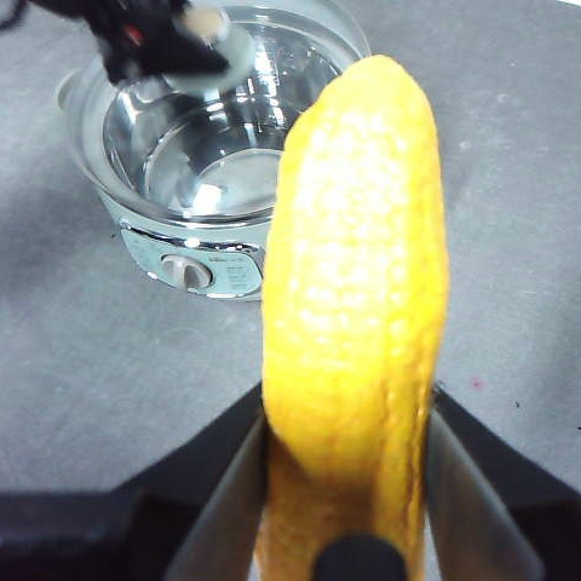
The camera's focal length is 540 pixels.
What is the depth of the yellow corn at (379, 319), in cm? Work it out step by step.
Physical size ≈ 3.4 cm
Endpoints: (262, 316), (444, 321)
Size in the image = √((444 - 262)² + (321 - 316)²) = 182 px
Depth = focal length · physical size / size in the image = 540 · 3.4 / 182 = 10.1 cm
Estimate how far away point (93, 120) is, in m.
0.438
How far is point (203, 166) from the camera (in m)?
0.540
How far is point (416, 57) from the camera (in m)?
0.651
